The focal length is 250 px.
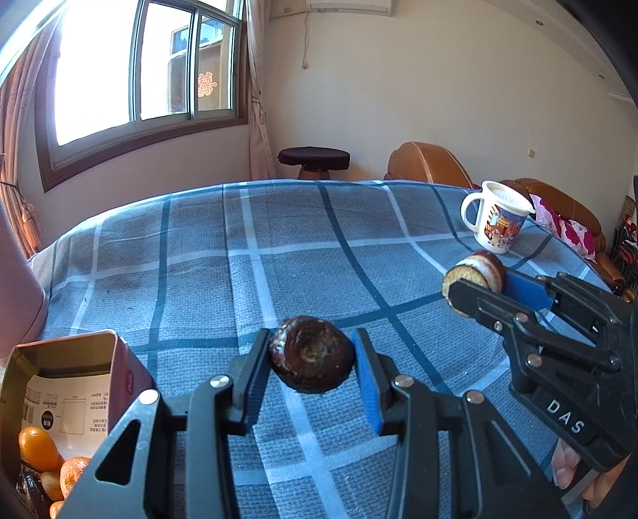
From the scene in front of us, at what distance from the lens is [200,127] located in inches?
51.45

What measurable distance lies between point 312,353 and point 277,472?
8.0 cm

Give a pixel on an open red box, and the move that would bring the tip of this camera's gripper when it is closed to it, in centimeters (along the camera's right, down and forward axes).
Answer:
[120,359], offset (-11.3, 1.7, -2.6)

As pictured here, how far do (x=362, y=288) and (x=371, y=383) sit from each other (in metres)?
0.160

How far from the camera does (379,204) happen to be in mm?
326

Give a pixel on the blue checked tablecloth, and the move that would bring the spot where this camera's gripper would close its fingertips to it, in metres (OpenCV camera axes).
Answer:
[279,248], offset (-0.035, -0.062, 0.132)

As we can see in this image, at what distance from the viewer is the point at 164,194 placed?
1.178m

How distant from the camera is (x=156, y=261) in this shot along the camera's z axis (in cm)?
22.7

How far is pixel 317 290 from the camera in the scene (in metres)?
0.228

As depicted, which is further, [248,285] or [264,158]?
[264,158]

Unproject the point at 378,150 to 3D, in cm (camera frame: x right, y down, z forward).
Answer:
(63.3, -117.2, 206.8)

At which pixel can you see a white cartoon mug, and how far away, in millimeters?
[499, 224], 289 millimeters

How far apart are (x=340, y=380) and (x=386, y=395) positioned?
30mm

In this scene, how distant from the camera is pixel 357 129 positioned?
6.538ft

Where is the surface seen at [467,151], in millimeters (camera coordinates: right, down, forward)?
(1529, -1192, 1821)

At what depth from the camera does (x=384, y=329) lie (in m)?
0.195

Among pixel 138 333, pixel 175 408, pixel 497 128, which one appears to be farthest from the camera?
pixel 497 128

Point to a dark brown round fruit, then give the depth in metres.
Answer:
(315, 355), 0.099 metres

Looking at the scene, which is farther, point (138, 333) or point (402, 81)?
point (402, 81)

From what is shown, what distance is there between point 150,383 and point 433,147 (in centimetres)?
157.2

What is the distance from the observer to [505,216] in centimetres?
27.4

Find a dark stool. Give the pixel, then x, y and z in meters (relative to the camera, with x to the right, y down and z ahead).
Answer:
(315, 158), at (0.027, -0.896, 1.757)
